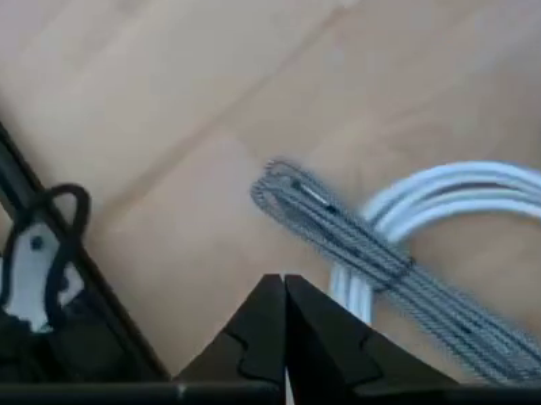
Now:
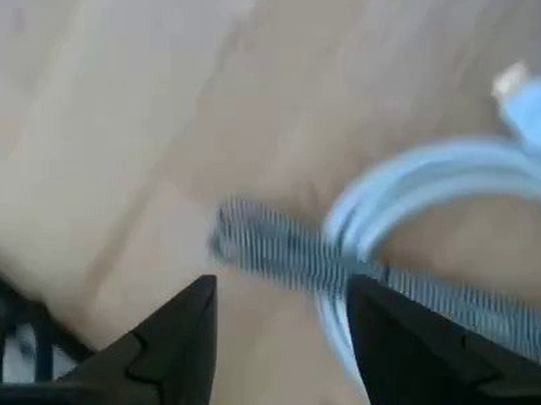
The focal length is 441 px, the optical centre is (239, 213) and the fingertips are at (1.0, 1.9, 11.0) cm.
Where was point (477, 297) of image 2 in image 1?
[489, 312]
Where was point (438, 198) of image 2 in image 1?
[478, 208]
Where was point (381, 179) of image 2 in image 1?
[424, 181]
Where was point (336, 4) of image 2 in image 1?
[437, 14]
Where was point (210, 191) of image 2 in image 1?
[264, 147]
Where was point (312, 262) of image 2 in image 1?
[341, 237]
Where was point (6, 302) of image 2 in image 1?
[32, 197]
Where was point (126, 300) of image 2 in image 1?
[148, 227]
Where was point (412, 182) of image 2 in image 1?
[453, 191]
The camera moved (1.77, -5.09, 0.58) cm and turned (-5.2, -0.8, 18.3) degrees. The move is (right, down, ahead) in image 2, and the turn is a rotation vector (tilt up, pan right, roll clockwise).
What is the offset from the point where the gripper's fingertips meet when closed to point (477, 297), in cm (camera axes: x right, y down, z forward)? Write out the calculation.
Same point in image 1: (489, 312)
Lens distortion: small
With the camera's turn undone = (489, 312) rotated by (5.2, 0.8, -18.3) degrees = (507, 188)
Disparity in y = 188 - 297 = -109 px
Pixels from centre = 188 - 213 = -25 px
Depth = (focal length * move down - pixels from centre * move ahead) / disparity = (441 * (-5.09) - (-25) * 0.58) / (-109) = (-2244.69 - (-14.5)) / (-109) = -2230.19 / (-109) = 20.5 cm
Right of the camera = (x - centre x) * depth / focal length = (477 - 239) * 20.5 / 441 = 11.1 cm
Down from the camera = (y - centre y) * depth / focal length = (297 - 213) * 20.5 / 441 = 3.9 cm
From the fingertips = (right, down, depth) - fingertips = (11.1, 3.9, 20.5) - (1.0, 1.9, 11.0) = (10.1, 2.0, 9.5) cm
Between the fingers? no
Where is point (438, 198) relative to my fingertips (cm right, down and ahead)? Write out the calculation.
Same point in image 1: (478, 208)
Lens distortion: small
With the camera's turn undone = (478, 208) rotated by (5.2, 0.8, -18.3) degrees = (469, 91)
Disparity in y = 91 - 198 = -107 px
Pixels from centre = 91 - 213 = -122 px
Depth = (focal length * move down - pixels from centre * move ahead) / disparity = (441 * (-5.09) - (-122) * 0.58) / (-107) = (-2244.69 - (-70.76)) / (-107) = -2173.93 / (-107) = 20.3 cm
Right of the camera = (x - centre x) * depth / focal length = (438 - 239) * 20.3 / 441 = 9.2 cm
Down from the camera = (y - centre y) * depth / focal length = (198 - 213) * 20.3 / 441 = -0.7 cm
From the fingertips = (right, down, depth) - fingertips = (9.2, -0.7, 20.3) - (1.0, 1.9, 11.0) = (8.2, -2.6, 9.3) cm
Between the fingers? no
